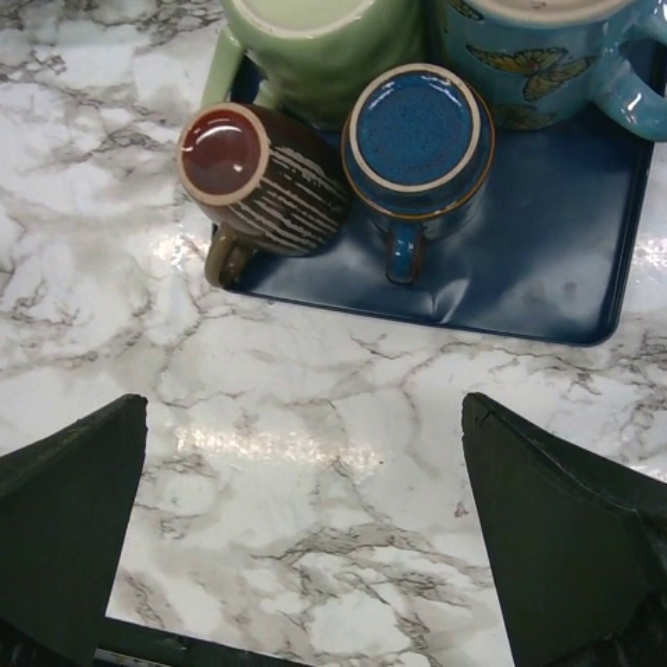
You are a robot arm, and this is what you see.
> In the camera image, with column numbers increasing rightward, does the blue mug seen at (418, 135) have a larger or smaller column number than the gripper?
larger
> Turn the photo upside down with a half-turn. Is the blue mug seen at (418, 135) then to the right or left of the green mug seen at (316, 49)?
left
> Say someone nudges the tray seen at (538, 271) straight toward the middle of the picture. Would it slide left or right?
left
